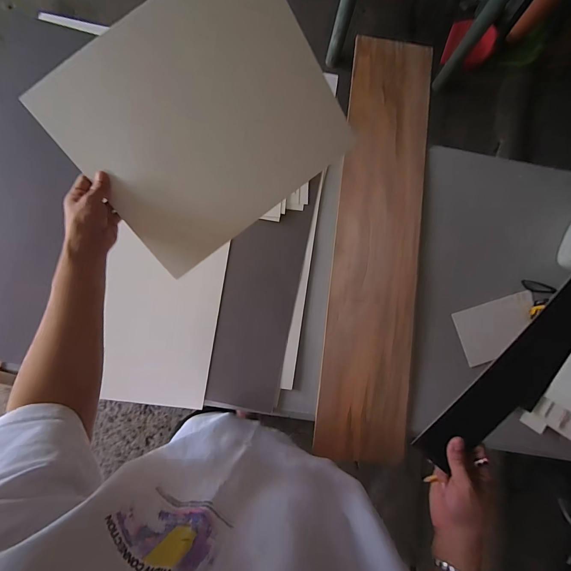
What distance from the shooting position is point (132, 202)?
52.2 centimetres

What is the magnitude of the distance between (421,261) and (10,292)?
3.102ft

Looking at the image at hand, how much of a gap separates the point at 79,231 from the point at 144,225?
128 mm

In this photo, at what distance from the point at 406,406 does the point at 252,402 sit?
34.6cm

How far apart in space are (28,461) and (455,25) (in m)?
2.23

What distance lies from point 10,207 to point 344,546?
896mm

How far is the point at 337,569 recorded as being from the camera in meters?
0.30

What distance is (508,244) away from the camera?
79.7 cm

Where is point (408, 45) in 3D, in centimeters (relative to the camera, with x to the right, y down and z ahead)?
(32.0, -62.6, 81.2)

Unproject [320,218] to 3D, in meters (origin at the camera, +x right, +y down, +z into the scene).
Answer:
(0.083, -0.160, 0.738)

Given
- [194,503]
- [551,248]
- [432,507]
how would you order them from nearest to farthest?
[194,503]
[432,507]
[551,248]

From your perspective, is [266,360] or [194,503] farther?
[266,360]

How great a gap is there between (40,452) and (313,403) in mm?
511

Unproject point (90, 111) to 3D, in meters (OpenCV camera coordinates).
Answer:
(-0.285, -0.254, 0.456)

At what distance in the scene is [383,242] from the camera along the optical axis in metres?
0.73

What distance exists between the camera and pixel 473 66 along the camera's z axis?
5.115ft

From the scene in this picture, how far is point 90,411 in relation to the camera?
371 millimetres

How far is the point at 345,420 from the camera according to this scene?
681 millimetres

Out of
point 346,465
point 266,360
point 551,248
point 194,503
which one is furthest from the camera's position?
point 346,465

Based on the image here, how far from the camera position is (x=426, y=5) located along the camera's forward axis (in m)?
1.65

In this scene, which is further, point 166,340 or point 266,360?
point 266,360

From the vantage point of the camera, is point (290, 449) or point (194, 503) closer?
point (194, 503)

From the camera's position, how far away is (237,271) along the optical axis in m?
0.70
